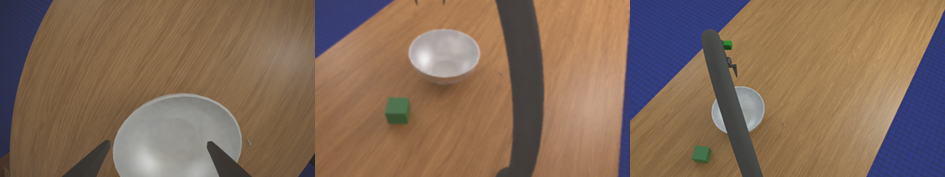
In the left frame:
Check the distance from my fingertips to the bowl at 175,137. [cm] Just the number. 19
